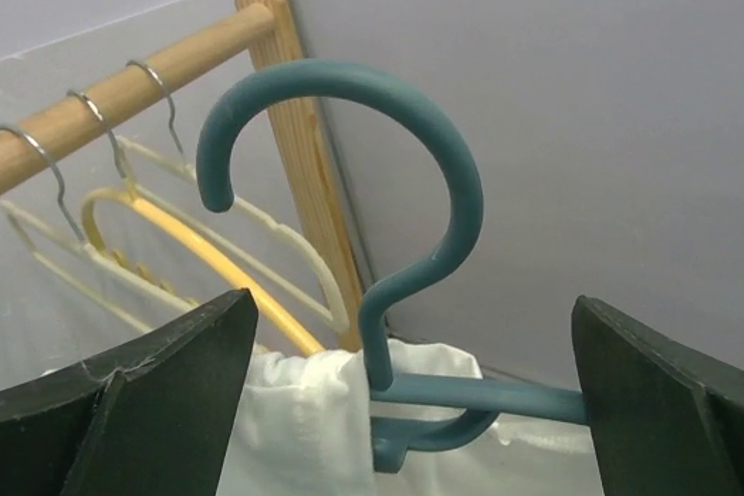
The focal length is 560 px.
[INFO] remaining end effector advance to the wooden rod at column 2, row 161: 13 cm
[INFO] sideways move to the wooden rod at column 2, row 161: left 22 cm
